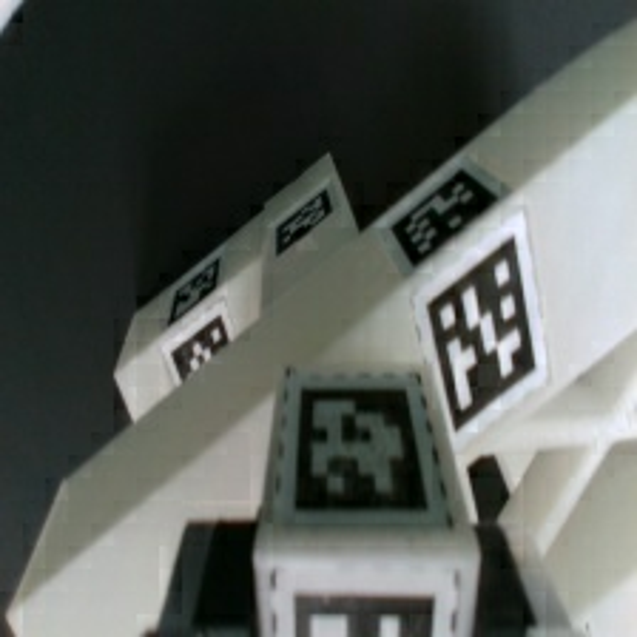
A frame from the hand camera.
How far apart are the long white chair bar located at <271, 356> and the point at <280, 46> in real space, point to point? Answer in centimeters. 9.8
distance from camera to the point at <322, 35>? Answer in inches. 7.1
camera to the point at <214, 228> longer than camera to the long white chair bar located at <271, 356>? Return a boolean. True
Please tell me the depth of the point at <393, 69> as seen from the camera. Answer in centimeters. 18.7
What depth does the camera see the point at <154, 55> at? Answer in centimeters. 17.5
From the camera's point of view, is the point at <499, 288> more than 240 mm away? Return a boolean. False
